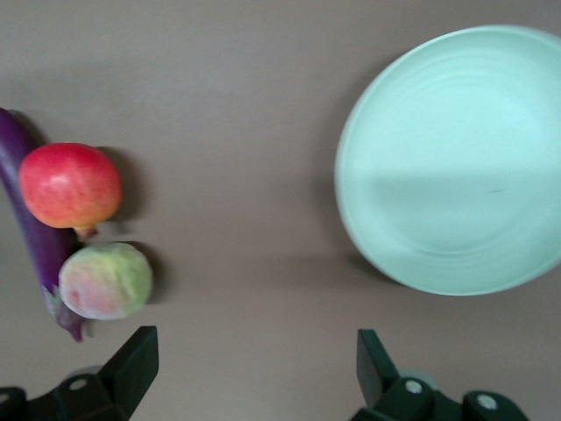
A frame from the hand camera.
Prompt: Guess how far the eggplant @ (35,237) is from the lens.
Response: ~12.6 in

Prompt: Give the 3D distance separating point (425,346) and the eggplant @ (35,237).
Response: ~15.9 in

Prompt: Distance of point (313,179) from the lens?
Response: ~12.8 in

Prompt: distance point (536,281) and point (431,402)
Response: ~12.1 in

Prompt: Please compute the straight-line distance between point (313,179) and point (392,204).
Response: ~3.1 in

